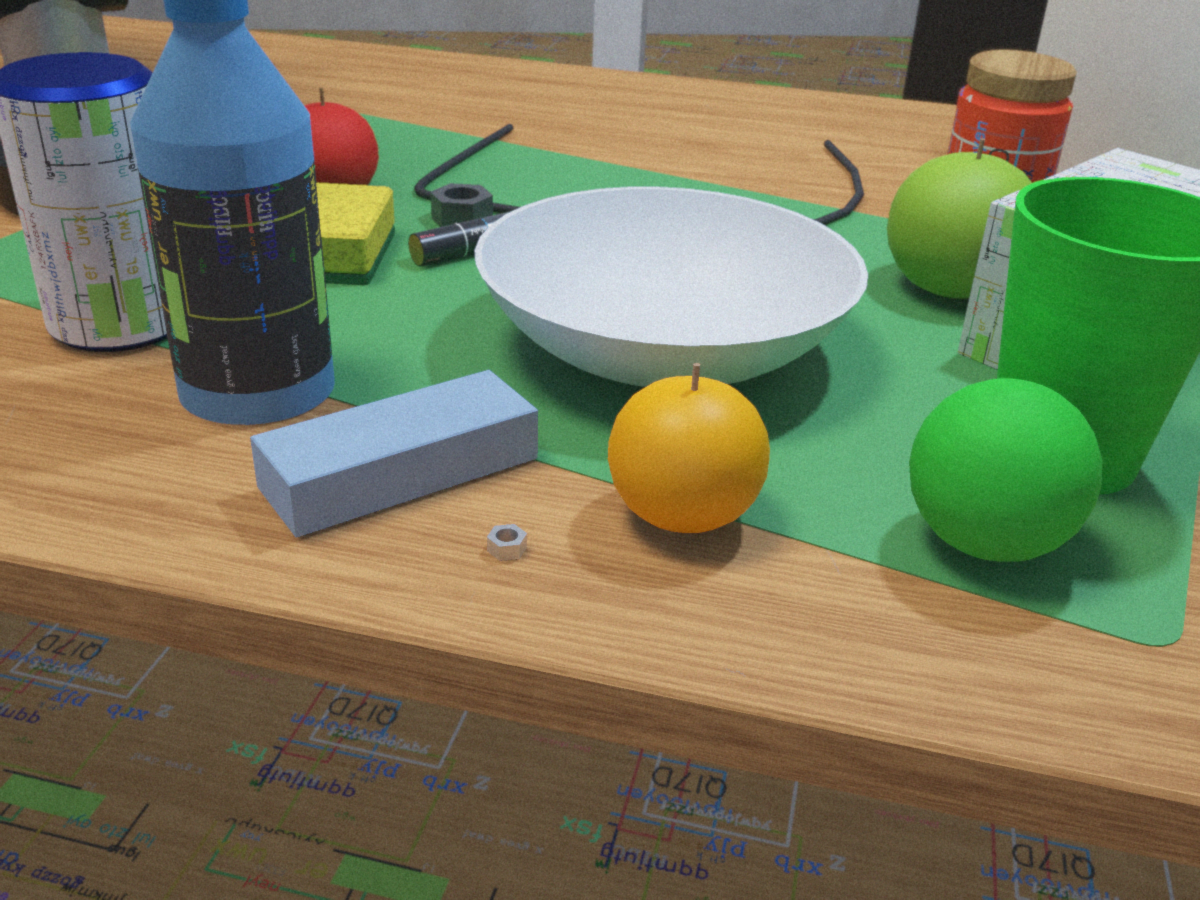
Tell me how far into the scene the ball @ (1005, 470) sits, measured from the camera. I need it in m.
0.401
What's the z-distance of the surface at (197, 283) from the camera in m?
0.469
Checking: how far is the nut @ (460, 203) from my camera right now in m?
0.683
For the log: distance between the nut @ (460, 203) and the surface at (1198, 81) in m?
0.415
